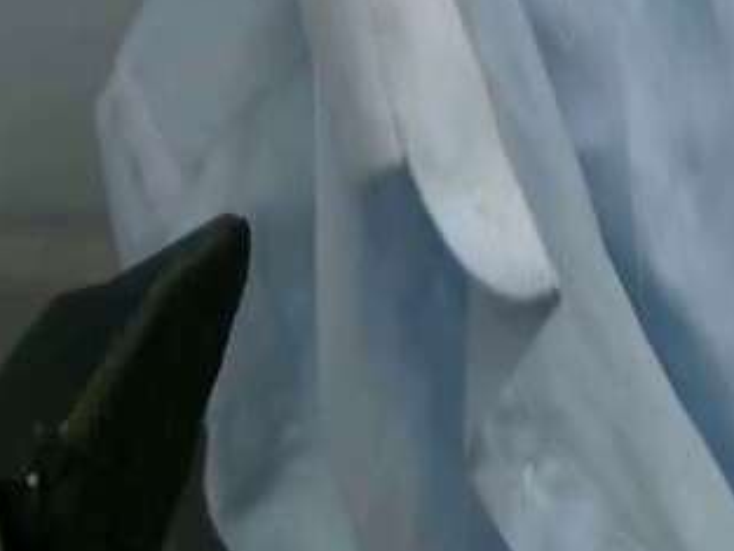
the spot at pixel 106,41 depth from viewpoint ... 0.59 m
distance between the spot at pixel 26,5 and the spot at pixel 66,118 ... 0.07 m
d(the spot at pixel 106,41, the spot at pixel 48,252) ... 0.13 m
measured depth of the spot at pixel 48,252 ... 0.54 m
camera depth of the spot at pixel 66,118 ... 0.59 m
